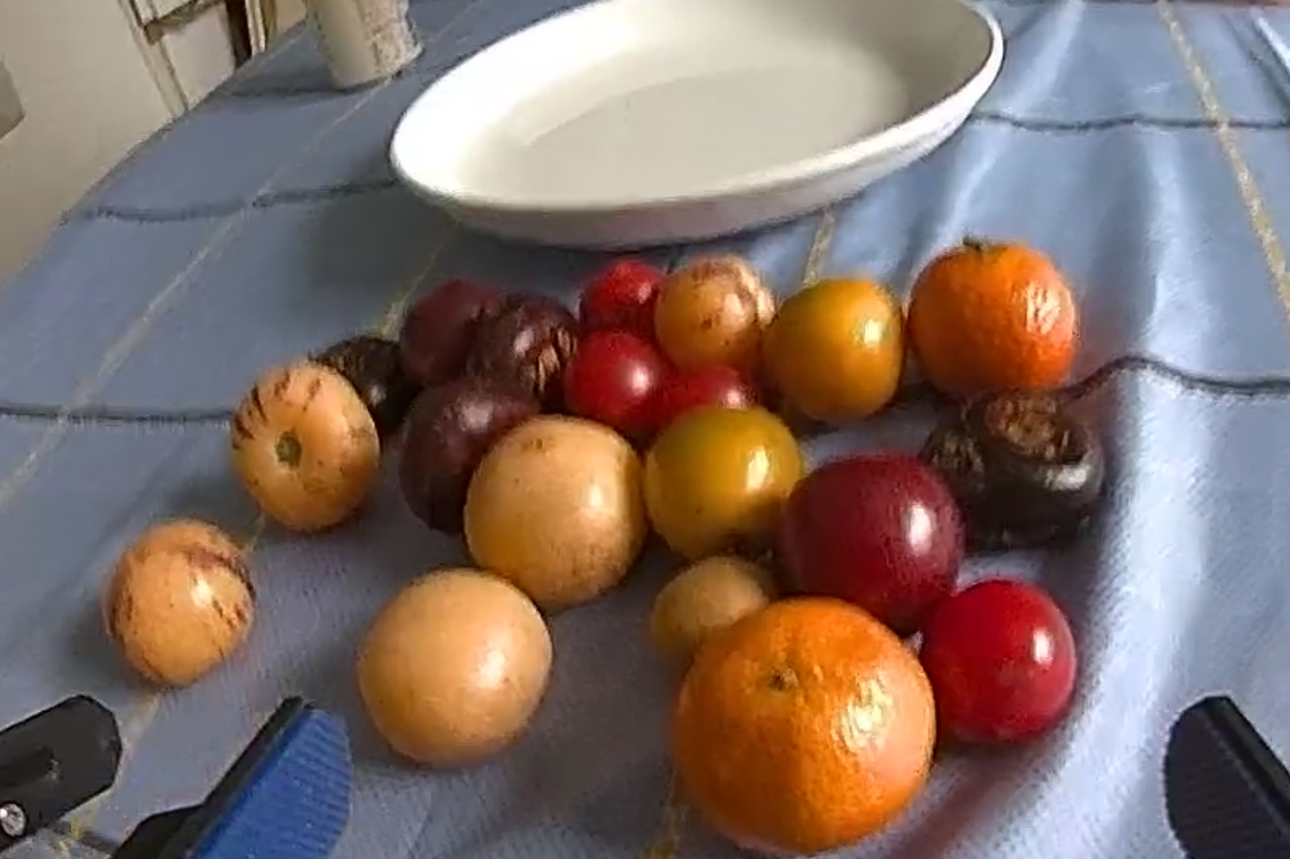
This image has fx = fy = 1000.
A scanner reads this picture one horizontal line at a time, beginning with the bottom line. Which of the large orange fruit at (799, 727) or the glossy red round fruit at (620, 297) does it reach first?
the large orange fruit
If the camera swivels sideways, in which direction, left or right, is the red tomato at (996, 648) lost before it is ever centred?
left
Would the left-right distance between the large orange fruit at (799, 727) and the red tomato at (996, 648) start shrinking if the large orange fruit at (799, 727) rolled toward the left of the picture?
no
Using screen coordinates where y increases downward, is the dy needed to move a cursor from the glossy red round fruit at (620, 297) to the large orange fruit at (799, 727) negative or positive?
positive
